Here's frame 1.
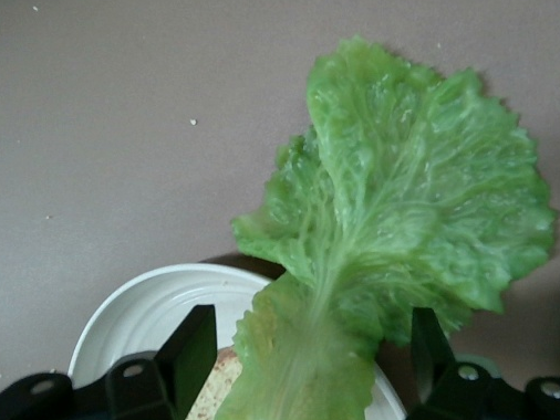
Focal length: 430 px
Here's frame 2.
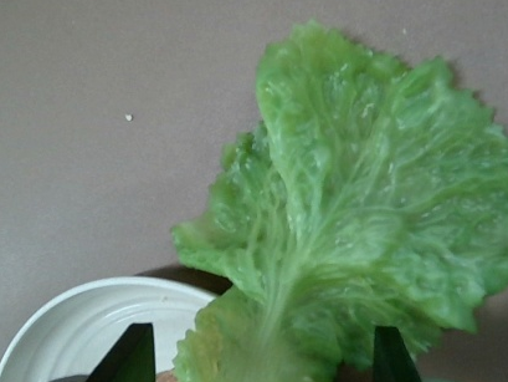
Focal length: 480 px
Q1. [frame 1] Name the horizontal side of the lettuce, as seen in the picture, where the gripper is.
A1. Left

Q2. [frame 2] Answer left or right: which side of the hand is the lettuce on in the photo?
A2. Right

